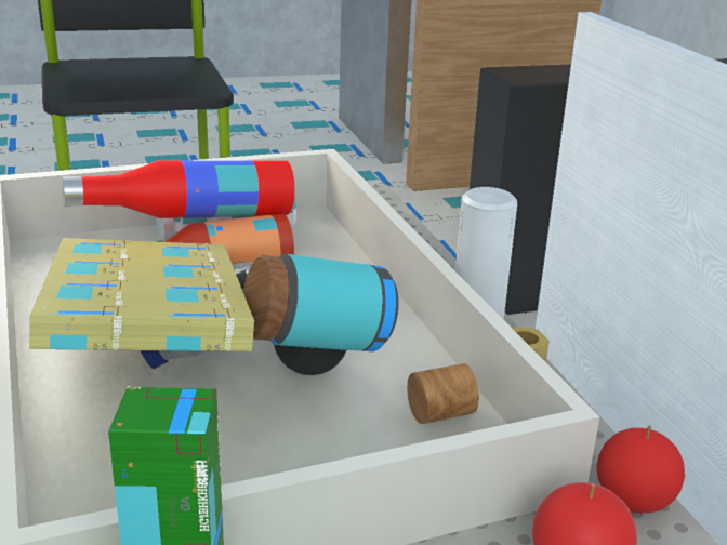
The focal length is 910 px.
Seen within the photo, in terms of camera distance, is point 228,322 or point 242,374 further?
point 242,374

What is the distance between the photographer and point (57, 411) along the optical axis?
75.4cm

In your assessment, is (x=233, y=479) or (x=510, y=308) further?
(x=510, y=308)

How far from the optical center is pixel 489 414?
76.6cm

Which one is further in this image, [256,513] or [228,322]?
[228,322]

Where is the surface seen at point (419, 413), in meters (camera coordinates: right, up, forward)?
(0.046, -0.116, 0.747)

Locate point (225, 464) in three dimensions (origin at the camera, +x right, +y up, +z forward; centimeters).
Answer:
(-10.5, -14.7, 69.9)

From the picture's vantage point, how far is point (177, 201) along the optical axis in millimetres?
936

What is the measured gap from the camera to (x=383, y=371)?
0.82 m

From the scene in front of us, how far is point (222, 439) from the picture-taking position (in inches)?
28.59

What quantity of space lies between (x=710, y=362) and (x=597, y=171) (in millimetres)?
320

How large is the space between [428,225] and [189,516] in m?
2.28

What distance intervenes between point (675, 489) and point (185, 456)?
37.1cm

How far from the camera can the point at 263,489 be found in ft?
1.86

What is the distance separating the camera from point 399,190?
116.33 inches

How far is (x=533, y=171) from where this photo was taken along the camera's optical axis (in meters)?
2.07

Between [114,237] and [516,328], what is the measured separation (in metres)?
0.48

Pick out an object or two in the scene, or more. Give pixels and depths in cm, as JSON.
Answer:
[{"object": "cylinder", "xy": [443, 393], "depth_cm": 73.2}, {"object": "can", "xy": [487, 243], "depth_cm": 85.5}, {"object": "jar", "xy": [321, 303], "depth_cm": 70.2}]
